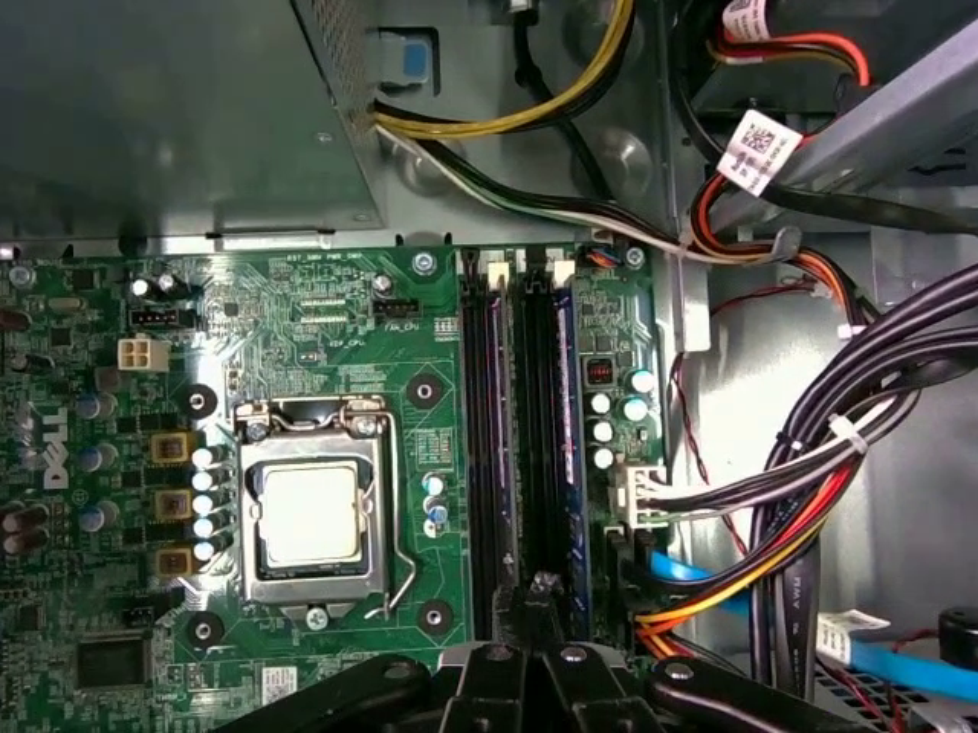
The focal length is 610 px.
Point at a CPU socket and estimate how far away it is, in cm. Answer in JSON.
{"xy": [314, 474], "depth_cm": 19.6}
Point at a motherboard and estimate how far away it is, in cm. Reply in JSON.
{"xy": [283, 464], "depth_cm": 19.6}
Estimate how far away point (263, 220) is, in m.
0.20
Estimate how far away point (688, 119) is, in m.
0.15
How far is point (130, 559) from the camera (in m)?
0.20
